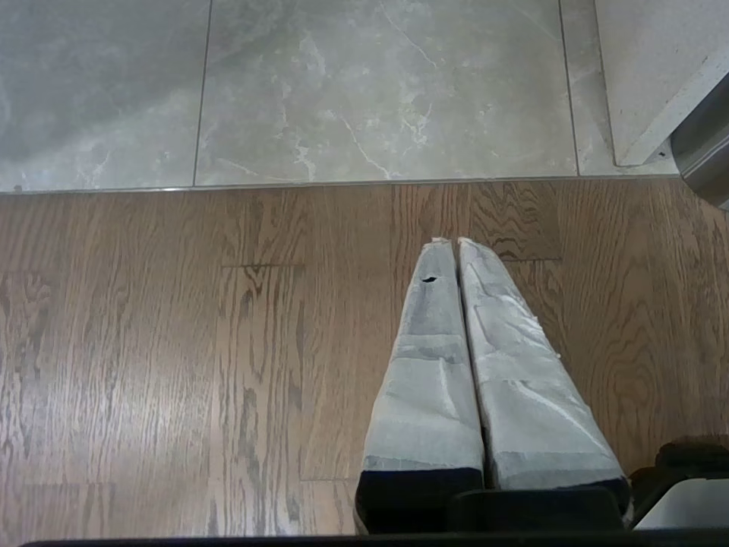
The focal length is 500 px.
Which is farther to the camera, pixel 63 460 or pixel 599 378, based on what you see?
pixel 63 460

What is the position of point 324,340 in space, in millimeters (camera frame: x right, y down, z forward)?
(-56, 98, 726)

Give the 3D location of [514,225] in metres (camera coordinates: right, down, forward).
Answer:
(0.230, -0.074, 0.740)

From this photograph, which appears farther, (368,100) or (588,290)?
(368,100)

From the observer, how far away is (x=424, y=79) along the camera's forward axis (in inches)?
32.28

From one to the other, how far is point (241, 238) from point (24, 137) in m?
0.415

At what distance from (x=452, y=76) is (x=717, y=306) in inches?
21.53

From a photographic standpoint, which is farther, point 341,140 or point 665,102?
point 341,140

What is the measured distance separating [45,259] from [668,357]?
3.102 ft

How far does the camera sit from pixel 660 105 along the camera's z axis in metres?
0.600

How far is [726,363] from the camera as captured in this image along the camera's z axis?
2.152 feet

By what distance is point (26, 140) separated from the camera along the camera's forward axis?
2.835ft

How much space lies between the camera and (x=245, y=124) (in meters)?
0.832

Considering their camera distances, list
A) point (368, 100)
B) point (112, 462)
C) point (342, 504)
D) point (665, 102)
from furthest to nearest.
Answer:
point (368, 100), point (112, 462), point (342, 504), point (665, 102)

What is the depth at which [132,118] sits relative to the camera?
855 millimetres

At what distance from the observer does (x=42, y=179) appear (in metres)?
0.841

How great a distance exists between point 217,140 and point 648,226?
694 millimetres

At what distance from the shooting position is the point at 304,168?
801mm

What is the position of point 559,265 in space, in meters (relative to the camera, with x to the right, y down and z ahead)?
(0.292, -0.012, 0.717)

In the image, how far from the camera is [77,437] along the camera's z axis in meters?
0.732

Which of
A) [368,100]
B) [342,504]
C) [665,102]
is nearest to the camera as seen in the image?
[665,102]

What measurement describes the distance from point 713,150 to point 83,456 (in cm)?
98.2

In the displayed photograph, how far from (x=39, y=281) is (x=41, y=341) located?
93 millimetres
